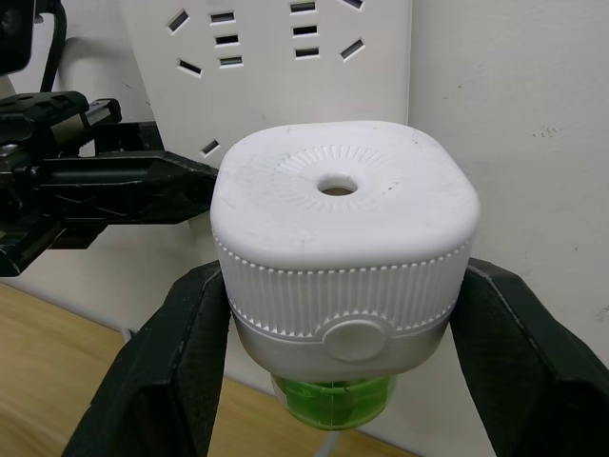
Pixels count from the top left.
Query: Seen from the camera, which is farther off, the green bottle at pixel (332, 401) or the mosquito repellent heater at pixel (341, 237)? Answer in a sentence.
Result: Of the green bottle at pixel (332, 401) and the mosquito repellent heater at pixel (341, 237), the more remote from the camera is the green bottle.
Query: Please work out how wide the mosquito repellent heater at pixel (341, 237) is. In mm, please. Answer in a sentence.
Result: The span of the mosquito repellent heater at pixel (341, 237) from edge to edge is 51 mm.
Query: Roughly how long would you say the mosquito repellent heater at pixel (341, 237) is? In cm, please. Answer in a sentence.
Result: The actual length of the mosquito repellent heater at pixel (341, 237) is close to 9.1 cm.
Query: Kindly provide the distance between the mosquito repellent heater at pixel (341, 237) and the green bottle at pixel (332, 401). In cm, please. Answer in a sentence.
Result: A string stretched from the mosquito repellent heater at pixel (341, 237) to the green bottle at pixel (332, 401) would measure 5.5 cm.
